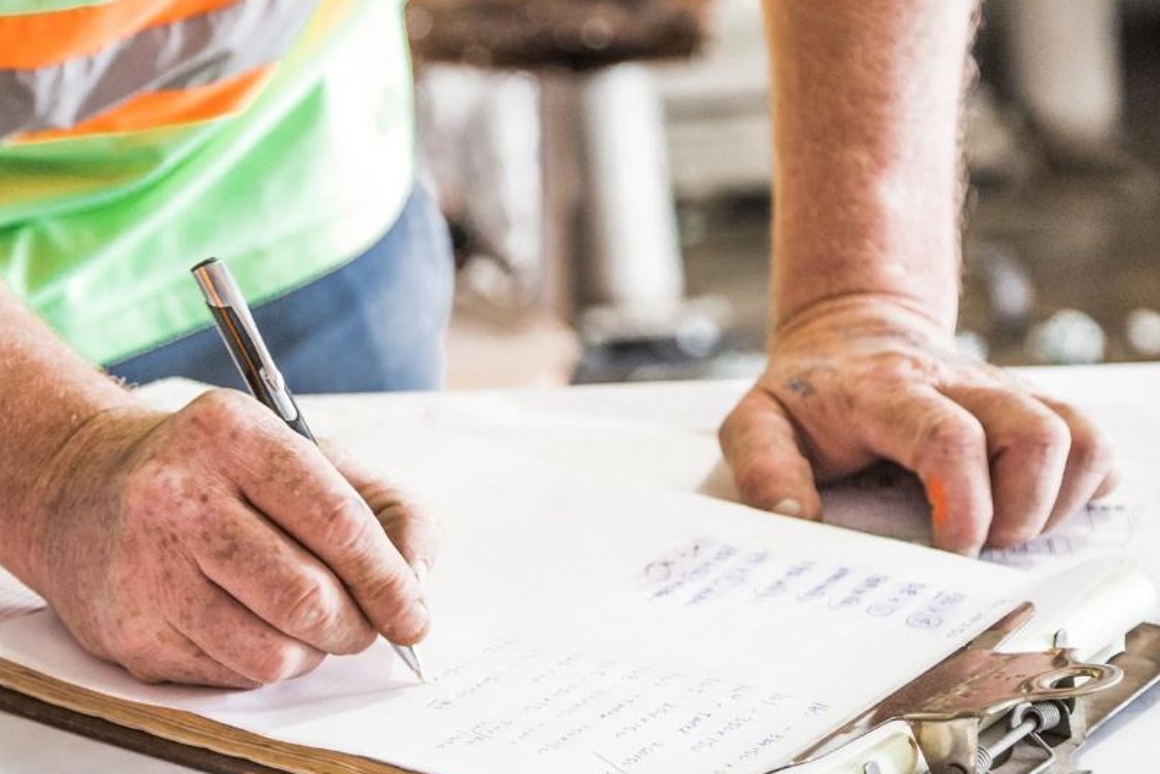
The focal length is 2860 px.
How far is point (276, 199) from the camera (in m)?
0.971
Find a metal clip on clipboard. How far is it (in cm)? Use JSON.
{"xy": [983, 728], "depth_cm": 64.6}
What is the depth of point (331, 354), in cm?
101.0
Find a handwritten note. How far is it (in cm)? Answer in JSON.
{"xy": [540, 634], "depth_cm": 70.2}
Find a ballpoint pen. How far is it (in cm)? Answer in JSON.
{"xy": [260, 370], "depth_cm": 73.3}
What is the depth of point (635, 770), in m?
0.637
